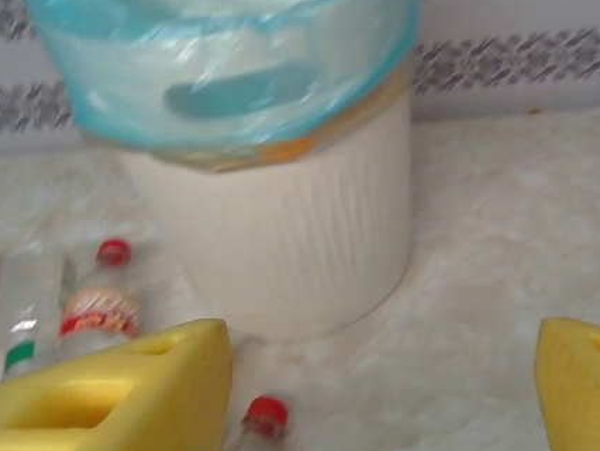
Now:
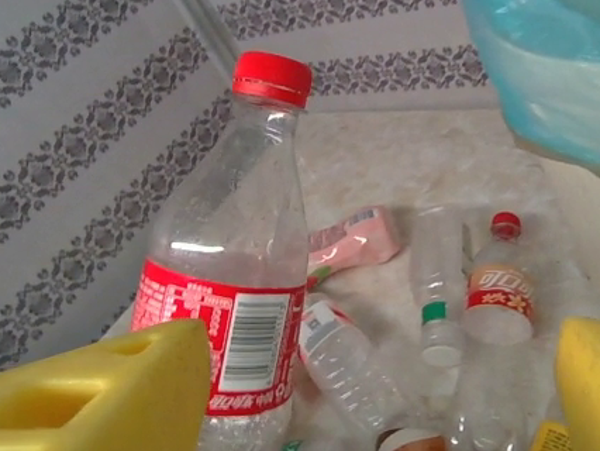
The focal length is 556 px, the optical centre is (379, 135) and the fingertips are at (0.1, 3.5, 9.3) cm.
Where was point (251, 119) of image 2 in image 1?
out of view
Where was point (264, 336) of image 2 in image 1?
out of view
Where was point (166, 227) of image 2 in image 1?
out of view
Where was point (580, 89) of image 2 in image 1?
[122, 70]
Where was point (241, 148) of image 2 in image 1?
out of view
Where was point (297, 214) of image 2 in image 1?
out of view
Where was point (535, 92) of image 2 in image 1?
[89, 80]
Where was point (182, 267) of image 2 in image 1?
out of view
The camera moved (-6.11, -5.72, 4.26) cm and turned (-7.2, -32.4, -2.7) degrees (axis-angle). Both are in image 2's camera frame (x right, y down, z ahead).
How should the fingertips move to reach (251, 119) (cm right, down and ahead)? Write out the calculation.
Match in image 1: out of view, so can't triangulate
Estimated depth ≈ 21.2 cm
Right of the camera = (x - centre x) · depth / focal length = (251 - 379) · 21.2 / 556 = -4.9 cm
Down from the camera = (y - centre y) · depth / focal length = (119 - 135) · 21.2 / 556 = -0.6 cm
Offset = (right, down, depth) - fingertips = (-4.9, -0.6, 21.2) - (0.1, 3.5, 9.3) = (-5.0, -4.1, 11.9) cm
Between the fingers? no
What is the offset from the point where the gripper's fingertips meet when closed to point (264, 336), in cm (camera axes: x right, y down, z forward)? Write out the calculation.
Match in image 1: out of view, so can't triangulate
Estimated depth ≈ 19.3 cm
Right of the camera = (x - centre x) · depth / focal length = (264 - 379) · 19.3 / 556 = -4.0 cm
Down from the camera = (y - centre y) · depth / focal length = (336 - 135) · 19.3 / 556 = 7.0 cm
Offset = (right, down, depth) - fingertips = (-4.0, 7.0, 19.3) - (0.1, 3.5, 9.3) = (-4.1, 3.5, 10.0) cm
Between the fingers? no
